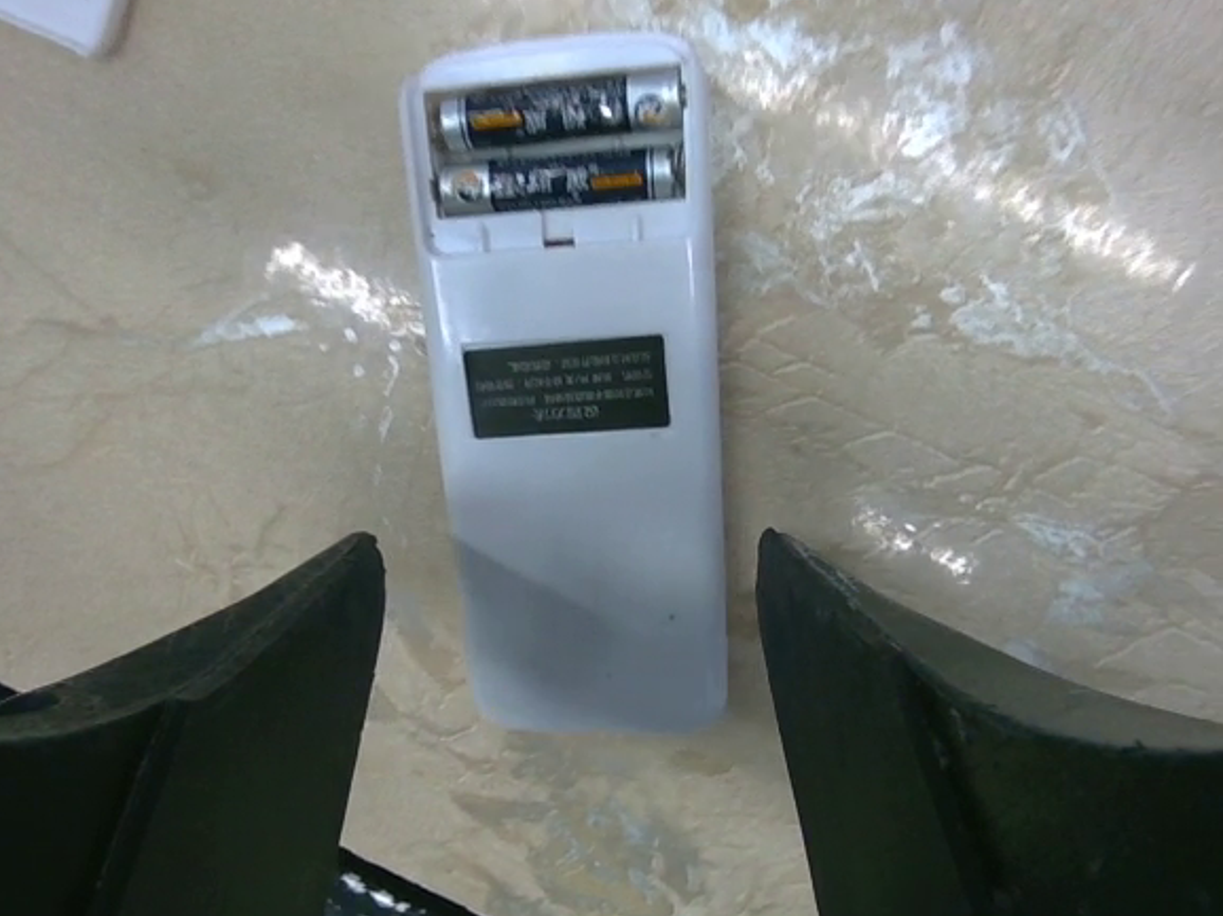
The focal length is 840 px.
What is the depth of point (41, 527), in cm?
20.0
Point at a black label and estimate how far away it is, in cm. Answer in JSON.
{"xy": [580, 386], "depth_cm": 15.2}
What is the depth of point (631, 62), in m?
0.139
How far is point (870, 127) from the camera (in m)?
0.149
